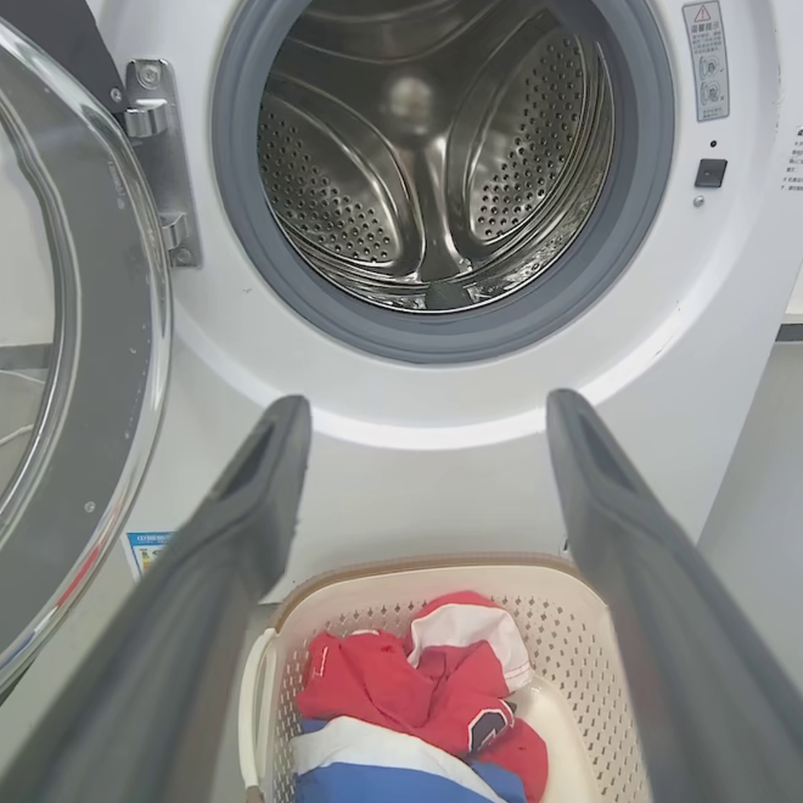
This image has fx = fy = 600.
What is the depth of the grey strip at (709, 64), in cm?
41.8
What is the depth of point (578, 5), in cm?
41.4
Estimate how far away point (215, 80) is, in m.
0.398
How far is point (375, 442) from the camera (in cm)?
54.2
